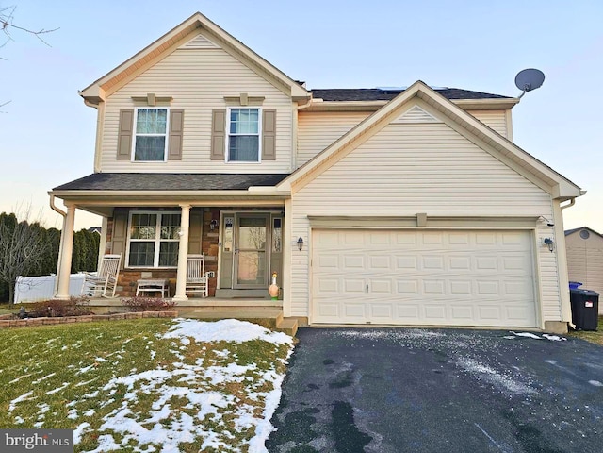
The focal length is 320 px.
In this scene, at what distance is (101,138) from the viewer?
30.0 feet

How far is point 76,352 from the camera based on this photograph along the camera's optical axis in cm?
469

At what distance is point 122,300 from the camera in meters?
7.74

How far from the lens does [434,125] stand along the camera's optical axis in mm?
8008

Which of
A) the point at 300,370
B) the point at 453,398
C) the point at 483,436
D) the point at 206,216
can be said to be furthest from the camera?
the point at 206,216

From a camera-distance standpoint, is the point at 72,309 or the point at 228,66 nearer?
the point at 72,309

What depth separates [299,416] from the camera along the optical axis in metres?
3.57

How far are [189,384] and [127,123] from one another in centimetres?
808

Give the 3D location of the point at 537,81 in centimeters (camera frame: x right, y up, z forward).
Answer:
(686, 420, 939)

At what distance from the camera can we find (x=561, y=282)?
23.9ft

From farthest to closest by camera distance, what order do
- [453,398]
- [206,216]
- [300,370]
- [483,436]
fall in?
[206,216] > [300,370] > [453,398] > [483,436]

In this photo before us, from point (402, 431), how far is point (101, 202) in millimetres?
7998

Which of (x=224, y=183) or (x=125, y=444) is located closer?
(x=125, y=444)

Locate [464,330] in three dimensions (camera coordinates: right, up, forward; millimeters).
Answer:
(3585, -2297, 7125)

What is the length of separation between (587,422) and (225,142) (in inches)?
352

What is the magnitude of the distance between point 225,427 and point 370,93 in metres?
10.6

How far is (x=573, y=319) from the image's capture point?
7684 mm

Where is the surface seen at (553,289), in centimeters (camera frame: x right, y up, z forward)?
(571, -142, 731)

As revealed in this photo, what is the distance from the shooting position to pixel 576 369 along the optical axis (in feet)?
16.6

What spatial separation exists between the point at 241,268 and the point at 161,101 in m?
5.30

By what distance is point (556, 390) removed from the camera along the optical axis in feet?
14.1

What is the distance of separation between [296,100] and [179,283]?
19.2 ft

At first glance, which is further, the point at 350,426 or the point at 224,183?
the point at 224,183
